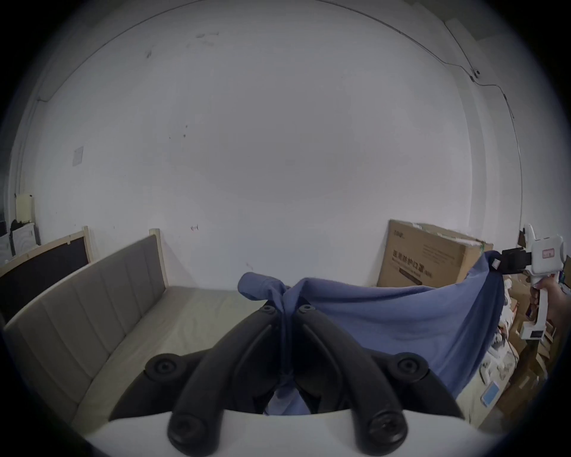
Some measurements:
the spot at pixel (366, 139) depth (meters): 0.909
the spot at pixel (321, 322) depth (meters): 0.076
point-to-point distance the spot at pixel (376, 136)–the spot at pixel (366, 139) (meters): 0.087
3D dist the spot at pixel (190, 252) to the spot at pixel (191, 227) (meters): 0.159
